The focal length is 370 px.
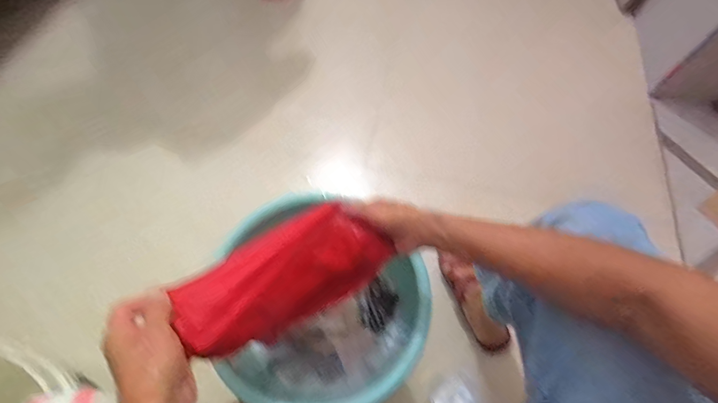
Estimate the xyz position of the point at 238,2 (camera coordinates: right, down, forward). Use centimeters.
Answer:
(-40.8, -67.6, 124.3)

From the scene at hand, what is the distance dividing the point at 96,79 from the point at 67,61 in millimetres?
95

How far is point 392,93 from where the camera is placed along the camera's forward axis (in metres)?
1.041

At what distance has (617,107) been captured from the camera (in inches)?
40.76

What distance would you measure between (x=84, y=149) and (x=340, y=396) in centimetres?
97.7

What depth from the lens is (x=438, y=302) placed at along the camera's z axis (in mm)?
788

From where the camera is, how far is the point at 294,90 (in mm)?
1125

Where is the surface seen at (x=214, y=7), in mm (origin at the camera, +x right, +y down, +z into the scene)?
(-484, -653, 1227)

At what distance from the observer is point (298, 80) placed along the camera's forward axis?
3.699ft

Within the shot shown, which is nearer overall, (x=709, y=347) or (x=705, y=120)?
(x=709, y=347)

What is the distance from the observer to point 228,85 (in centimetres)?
113.2

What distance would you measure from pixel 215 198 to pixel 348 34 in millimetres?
635

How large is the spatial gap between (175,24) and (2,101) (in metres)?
0.520

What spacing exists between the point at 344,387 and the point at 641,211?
2.814 feet

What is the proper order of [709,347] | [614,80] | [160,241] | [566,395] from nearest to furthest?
1. [709,347]
2. [566,395]
3. [160,241]
4. [614,80]

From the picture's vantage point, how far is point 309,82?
112.0 cm

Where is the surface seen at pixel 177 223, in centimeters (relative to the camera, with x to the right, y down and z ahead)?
(-49.7, 6.1, 100.0)

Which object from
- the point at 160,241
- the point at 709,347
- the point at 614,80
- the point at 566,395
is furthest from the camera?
the point at 614,80

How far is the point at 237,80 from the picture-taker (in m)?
1.132

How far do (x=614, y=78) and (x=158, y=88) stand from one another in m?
1.384

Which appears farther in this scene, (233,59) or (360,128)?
(233,59)

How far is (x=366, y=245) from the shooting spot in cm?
46.9

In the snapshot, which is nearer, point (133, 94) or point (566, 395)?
point (566, 395)
